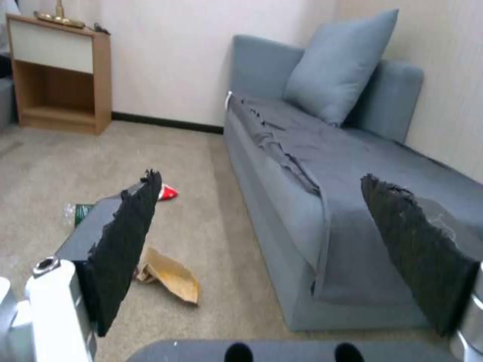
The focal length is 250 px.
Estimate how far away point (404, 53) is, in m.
1.270
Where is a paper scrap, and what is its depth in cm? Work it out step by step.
Location: (171, 274)
Endpoints: (143, 262), (199, 289)
Apparent size = sqrt((199 - 143)^2 + (289 - 262)^2) = 62 px
Real size: about 16.4 cm
Distance = focal length * real size / apparent size = 250 * 16.4 / 62 = 66.1 cm
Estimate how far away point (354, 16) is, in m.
1.677
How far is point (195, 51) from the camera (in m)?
1.772
